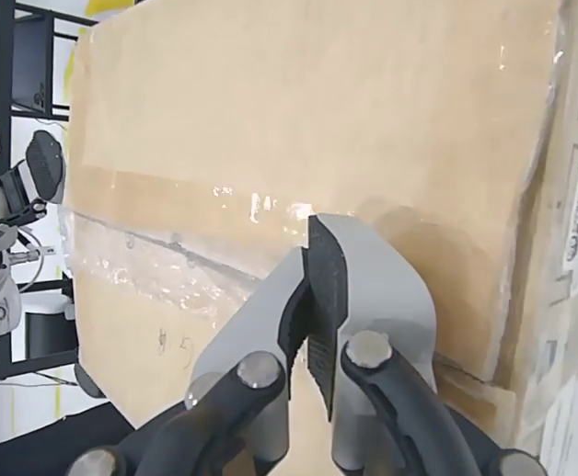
camera-to-point (301, 262) distance - 11.3 centimeters
point (79, 183) range from camera - 30.5 centimeters
distance camera to point (502, 28) - 9.2 centimeters
depth reading for point (337, 323) - 9.2 centimeters
estimated depth of point (177, 197) - 20.0 centimeters
